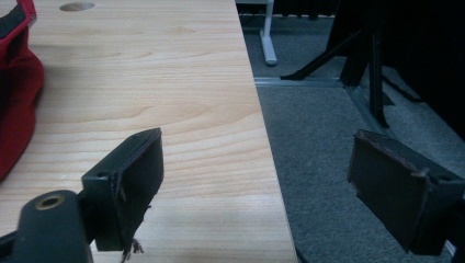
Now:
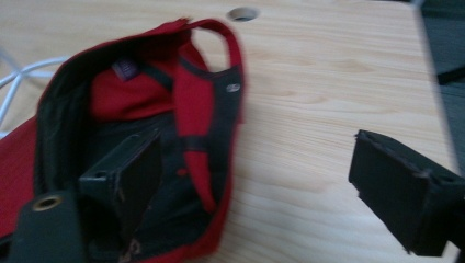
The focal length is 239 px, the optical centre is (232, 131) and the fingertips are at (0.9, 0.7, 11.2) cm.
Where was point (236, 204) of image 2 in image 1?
[35, 146]
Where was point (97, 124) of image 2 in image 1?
out of view
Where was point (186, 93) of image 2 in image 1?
out of view
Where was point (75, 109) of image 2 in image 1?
out of view
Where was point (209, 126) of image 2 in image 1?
out of view
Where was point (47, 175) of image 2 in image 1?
out of view
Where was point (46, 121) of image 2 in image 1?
out of view
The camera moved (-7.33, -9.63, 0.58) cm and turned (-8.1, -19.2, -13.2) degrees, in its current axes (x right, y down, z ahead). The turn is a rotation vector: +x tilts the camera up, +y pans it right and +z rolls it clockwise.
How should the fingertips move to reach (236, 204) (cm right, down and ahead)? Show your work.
In image 1: (35, 146)
Lens distortion: small
With the camera's turn undone = (35, 146) rotated by (8.1, 19.2, 13.2) degrees = (147, 83)
Shift in y = 83 − 204 = -121 px
Pixels from centre = 83 − 131 = -48 px
Depth = (focal length × move down − pixels from centre × move ahead) / shift = (239 × (-9.63) − (-48) × 0.58) / (-121) = (-2301.57 − (-27.84)) / (-121) = -2273.73 / (-121) = 18.8 cm
Right of the camera = (x − centre x) × depth / focal length = (236 − 232) × 18.8 / 239 = 0.3 cm
Down from the camera = (y − centre y) × depth / focal length = (204 − 131) × 18.8 / 239 = 5.7 cm
From the fingertips = (right, down, depth) − fingertips = (0.3, 5.7, 18.8) − (0.9, 0.7, 11.2) = (-0.6, 5.0, 7.6) cm
Between the fingers? no
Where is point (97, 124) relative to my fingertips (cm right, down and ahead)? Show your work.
In image 1: out of view, so can't triangulate
Estimated depth ≈ 23.2 cm
Right of the camera = (x − centre x) × depth / focal length = (97 − 232) × 23.2 / 239 = -13.1 cm
Down from the camera = (y − centre y) × depth / focal length = (124 − 131) × 23.2 / 239 = -0.7 cm
From the fingertips = (right, down, depth) − fingertips = (-13.1, -0.7, 23.2) − (0.9, 0.7, 11.2) = (-14.0, -1.4, 12.0) cm
Between the fingers? no
